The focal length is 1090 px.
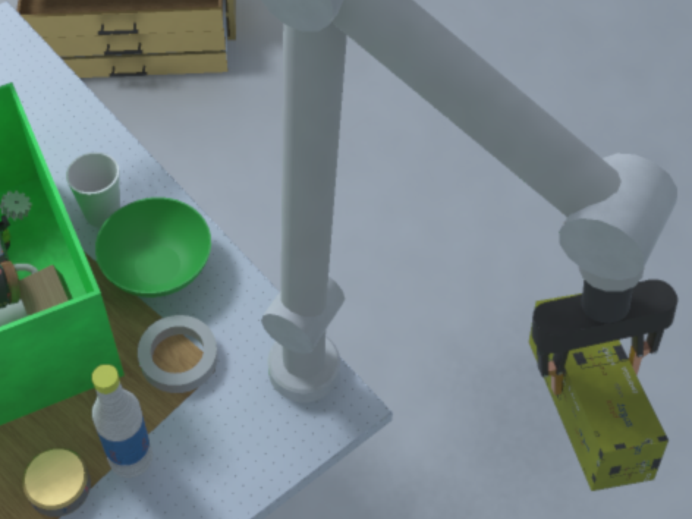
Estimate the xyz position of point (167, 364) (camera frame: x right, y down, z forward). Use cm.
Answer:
(-25.3, 14.9, 154.8)

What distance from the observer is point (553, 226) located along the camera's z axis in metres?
2.782

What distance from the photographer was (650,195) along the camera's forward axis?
96.6cm

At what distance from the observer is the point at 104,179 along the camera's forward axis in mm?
1668

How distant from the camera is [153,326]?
155.4 centimetres

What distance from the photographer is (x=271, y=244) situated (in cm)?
272.8

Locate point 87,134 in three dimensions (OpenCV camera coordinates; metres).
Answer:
(-0.429, -0.208, 1.781)

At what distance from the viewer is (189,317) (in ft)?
5.131

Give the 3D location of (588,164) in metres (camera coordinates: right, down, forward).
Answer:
(0.207, -0.082, 0.956)

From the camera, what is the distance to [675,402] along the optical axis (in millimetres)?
2521

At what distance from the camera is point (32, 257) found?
1638 millimetres

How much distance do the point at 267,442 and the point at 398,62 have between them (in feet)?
2.341

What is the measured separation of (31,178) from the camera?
5.628 feet
